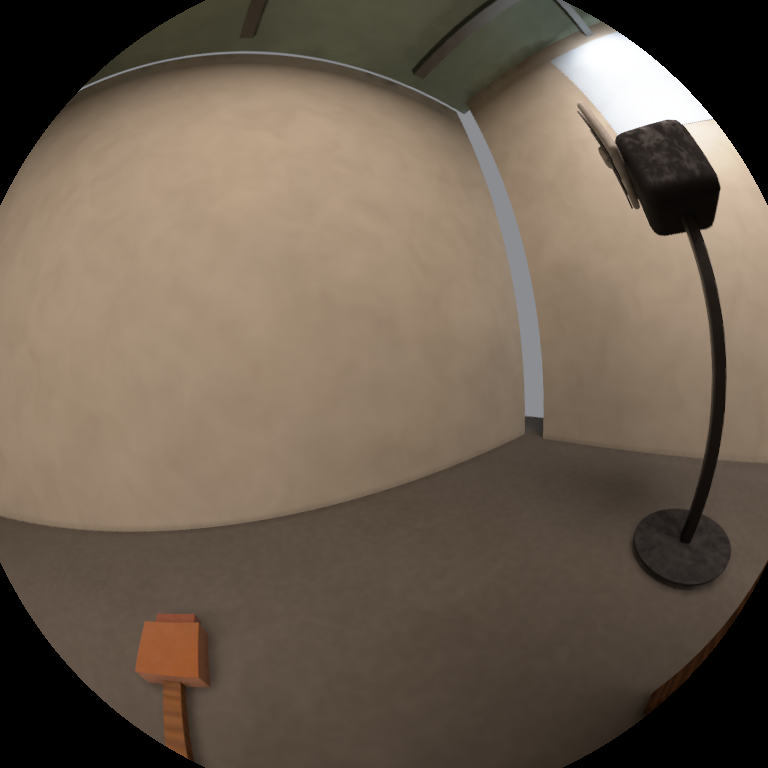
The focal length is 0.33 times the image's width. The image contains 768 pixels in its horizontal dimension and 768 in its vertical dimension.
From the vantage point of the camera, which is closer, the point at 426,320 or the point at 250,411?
the point at 250,411

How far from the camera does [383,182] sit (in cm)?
154.5

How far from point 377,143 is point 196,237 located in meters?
1.692

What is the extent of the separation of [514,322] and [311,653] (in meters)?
2.746

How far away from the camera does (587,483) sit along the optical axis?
44.34 inches

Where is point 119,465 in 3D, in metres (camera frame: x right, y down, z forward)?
(-1.427, 0.440, 0.789)

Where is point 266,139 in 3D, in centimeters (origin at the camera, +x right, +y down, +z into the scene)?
(-84.7, -176.3, 108.8)

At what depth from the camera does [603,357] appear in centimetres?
152.2

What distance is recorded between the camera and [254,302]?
1184 mm

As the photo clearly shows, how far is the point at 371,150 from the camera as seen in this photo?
148.9 centimetres

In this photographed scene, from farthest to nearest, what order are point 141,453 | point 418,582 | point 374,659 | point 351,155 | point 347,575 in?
point 351,155, point 141,453, point 347,575, point 418,582, point 374,659

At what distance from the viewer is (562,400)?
1.911 m

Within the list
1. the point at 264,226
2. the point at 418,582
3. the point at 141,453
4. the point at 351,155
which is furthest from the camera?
the point at 351,155

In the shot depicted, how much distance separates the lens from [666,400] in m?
1.037

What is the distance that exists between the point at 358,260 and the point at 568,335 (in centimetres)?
183.3

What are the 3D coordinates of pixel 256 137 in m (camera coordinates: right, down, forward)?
(-0.919, -1.776, 1.049)

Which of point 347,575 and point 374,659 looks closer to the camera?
point 374,659

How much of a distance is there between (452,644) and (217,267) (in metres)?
1.856

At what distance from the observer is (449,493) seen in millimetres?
1418

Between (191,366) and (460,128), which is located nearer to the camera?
(191,366)

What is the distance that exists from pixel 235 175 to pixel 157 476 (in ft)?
6.034

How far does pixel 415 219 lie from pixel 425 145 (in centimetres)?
117.9

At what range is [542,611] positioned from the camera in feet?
1.488
